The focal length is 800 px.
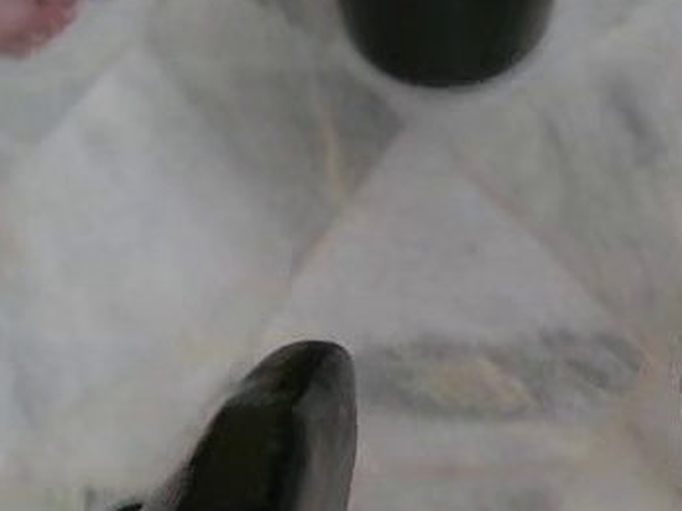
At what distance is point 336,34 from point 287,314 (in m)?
0.329

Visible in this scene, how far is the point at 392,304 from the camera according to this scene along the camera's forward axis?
74.6cm

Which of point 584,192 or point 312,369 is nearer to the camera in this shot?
point 312,369

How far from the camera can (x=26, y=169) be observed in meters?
0.869

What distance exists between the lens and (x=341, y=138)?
83.6 centimetres

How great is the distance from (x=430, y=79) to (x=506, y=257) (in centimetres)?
20.1

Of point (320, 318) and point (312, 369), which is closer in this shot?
point (312, 369)

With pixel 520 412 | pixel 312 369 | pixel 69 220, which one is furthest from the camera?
pixel 69 220

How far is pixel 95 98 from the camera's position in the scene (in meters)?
0.899

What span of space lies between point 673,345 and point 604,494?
6.04 inches

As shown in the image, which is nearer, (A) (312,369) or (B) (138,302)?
(A) (312,369)

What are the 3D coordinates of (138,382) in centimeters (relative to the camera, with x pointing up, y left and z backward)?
(-11.8, 18.6, -74.8)

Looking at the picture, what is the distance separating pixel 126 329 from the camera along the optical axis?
0.773m

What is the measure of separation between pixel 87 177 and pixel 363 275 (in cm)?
31.2

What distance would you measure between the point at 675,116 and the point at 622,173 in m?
0.090

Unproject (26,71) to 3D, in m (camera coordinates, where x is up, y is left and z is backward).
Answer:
(0.198, 0.340, -0.922)

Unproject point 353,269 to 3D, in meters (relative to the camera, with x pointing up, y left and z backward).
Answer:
(-0.014, -0.013, -0.768)

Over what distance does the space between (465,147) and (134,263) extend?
34.7 cm

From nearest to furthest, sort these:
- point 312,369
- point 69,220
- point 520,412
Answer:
point 312,369 < point 520,412 < point 69,220

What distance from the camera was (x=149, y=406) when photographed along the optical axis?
73.7 centimetres

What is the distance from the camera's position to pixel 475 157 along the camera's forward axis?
802 mm

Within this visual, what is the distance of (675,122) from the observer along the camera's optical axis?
2.614 feet

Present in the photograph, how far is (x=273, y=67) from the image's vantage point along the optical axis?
34.93 inches
